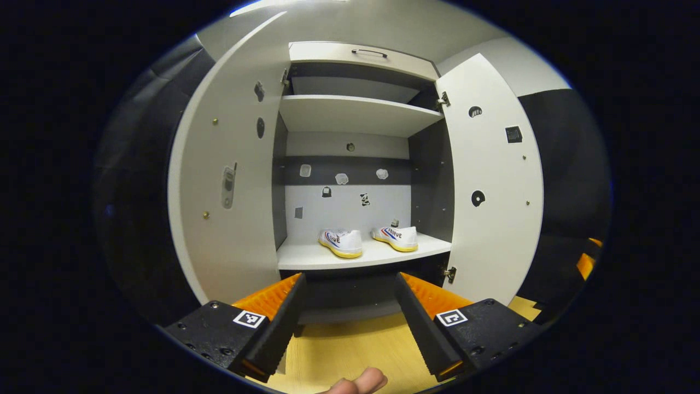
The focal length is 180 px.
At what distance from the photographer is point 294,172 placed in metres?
0.61

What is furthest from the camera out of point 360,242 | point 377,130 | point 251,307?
point 377,130

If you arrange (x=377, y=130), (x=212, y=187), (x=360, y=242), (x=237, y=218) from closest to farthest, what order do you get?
(x=212, y=187)
(x=237, y=218)
(x=360, y=242)
(x=377, y=130)

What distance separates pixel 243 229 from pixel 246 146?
0.394ft

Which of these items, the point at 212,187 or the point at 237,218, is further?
the point at 237,218

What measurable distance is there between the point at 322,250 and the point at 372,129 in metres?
0.50

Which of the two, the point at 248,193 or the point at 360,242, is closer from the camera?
the point at 248,193

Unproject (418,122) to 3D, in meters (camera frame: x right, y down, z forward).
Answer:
(0.229, -0.292, 0.503)

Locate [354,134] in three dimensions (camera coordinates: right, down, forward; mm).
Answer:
(19, -283, 633)

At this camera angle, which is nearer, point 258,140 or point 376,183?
point 258,140

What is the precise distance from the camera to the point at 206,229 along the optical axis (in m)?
0.10

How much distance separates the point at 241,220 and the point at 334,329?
1.759 ft

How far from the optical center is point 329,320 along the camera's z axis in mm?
387

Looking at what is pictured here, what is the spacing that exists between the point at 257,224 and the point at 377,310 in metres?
0.45

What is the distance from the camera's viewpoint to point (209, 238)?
0.11m

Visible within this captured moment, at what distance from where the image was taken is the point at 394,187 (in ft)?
2.21

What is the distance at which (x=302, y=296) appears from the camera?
121mm

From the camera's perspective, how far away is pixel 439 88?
398 millimetres

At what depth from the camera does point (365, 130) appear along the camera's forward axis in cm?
61.4

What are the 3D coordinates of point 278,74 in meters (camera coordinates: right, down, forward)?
(-0.148, -0.291, 0.249)

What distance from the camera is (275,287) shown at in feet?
0.36

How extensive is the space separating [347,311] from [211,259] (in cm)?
47.9

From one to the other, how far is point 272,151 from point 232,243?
0.771 feet
